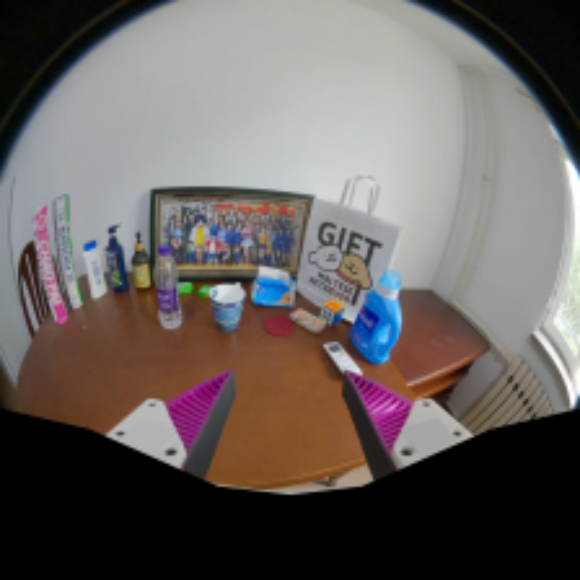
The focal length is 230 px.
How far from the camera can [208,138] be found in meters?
0.633

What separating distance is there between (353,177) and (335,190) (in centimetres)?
10.2

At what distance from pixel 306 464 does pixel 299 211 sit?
0.798 m

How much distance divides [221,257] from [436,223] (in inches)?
45.04

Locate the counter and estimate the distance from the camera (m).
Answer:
(156, 363), 0.440 m

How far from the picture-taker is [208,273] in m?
0.793

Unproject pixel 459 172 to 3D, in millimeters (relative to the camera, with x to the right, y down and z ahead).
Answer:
(1018, -706, 924)

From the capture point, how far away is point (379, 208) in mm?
934

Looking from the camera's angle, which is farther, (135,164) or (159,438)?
(135,164)

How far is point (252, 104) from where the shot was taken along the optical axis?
0.602 meters

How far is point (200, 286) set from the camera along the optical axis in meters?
0.770

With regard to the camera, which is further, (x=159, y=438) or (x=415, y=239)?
(x=415, y=239)

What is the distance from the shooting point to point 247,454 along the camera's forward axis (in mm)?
310

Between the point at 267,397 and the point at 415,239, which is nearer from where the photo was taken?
the point at 267,397

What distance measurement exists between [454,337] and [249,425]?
95.8 cm

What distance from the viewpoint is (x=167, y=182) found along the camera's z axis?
2.194 ft

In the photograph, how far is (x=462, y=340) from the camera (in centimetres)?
81.6

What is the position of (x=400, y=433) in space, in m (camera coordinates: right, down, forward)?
(0.044, 0.059, 0.070)
